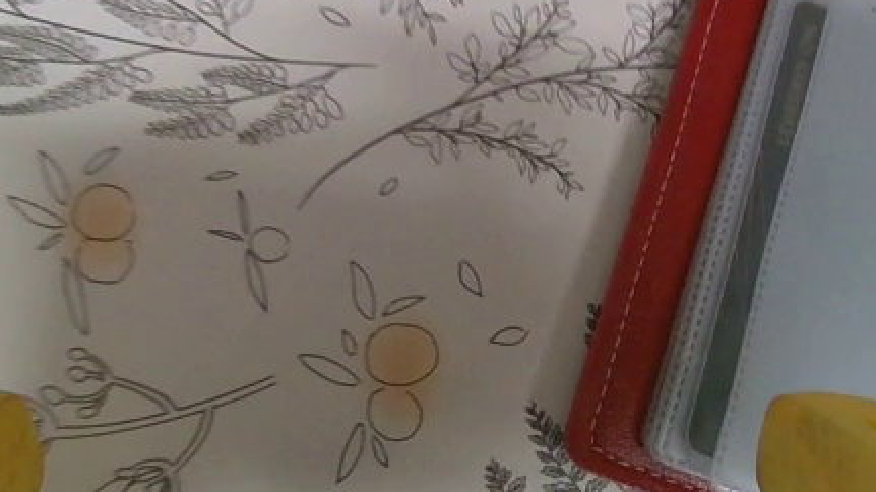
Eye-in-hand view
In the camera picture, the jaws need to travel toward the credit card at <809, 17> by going up.
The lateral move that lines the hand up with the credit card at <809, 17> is 79 millimeters right.
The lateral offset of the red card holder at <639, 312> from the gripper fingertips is 39 millimeters right.
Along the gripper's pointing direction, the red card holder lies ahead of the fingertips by 46 millimeters.
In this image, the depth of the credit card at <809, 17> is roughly 160 millimeters.
